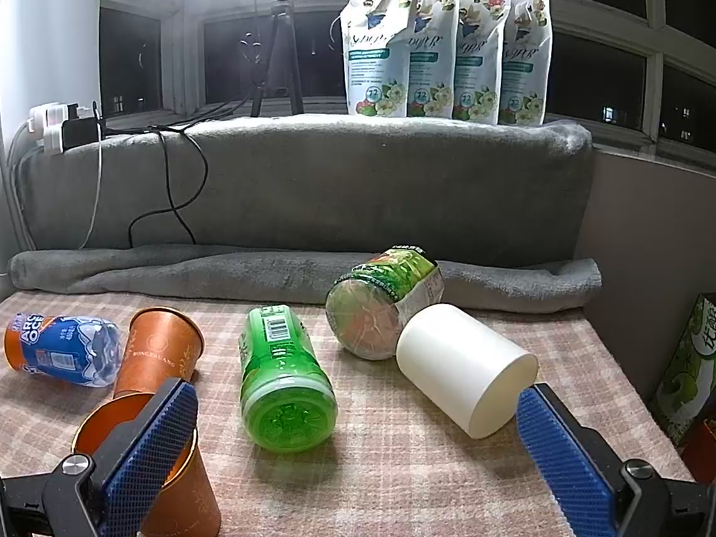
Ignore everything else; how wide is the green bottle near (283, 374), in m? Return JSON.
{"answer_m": 0.058}

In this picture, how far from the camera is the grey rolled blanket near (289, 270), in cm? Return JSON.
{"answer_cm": 43.0}

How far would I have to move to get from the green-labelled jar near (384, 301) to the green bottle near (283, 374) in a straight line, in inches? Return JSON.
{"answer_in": 4.3}

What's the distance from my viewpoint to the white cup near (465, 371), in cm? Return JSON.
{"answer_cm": 24.8}

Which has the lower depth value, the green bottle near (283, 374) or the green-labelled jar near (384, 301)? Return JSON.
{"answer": "green bottle"}

